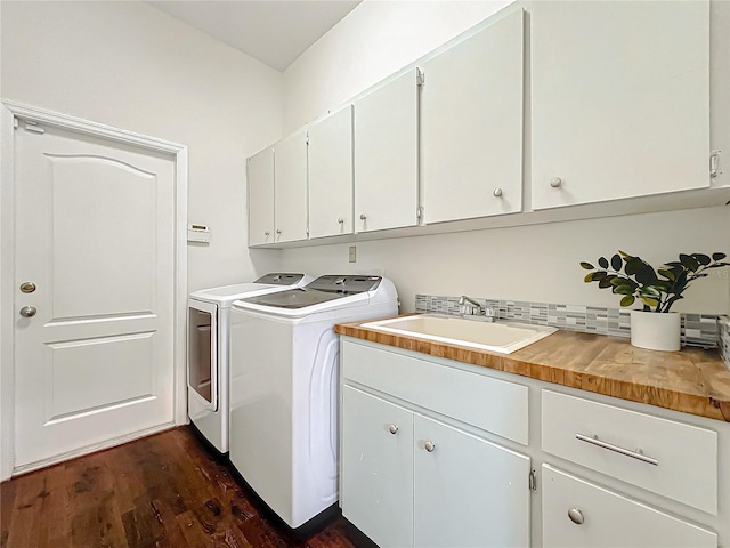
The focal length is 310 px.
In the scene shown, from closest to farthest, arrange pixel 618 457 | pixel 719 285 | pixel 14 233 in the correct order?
1. pixel 618 457
2. pixel 719 285
3. pixel 14 233

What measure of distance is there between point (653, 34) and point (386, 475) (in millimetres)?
1618

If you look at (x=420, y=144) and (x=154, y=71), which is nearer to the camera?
(x=420, y=144)

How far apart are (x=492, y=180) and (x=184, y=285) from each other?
2.20 m

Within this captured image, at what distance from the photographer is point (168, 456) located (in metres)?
1.94

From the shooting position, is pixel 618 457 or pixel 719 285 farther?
pixel 719 285

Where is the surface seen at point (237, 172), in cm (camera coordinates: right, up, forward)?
(-107, 85, 262)

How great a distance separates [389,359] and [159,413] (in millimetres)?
2028

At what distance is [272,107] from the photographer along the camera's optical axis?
2834mm

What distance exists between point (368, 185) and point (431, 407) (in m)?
1.10

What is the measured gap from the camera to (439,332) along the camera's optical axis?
1.60 metres

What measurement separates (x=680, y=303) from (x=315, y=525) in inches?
65.9

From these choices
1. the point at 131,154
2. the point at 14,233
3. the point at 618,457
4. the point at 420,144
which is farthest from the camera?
the point at 131,154

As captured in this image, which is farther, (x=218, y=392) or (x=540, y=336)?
(x=218, y=392)

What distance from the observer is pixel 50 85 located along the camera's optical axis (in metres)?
1.81

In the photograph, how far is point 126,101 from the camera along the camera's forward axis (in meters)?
2.08

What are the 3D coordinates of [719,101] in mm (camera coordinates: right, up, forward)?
(880, 429, 773)

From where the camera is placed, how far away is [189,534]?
1344mm

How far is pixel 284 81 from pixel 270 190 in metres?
1.23

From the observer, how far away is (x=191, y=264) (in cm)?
238

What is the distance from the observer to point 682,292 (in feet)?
3.43

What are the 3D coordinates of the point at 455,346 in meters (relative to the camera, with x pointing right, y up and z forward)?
(0.29, -0.23, 0.98)

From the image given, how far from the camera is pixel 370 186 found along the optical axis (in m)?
1.63
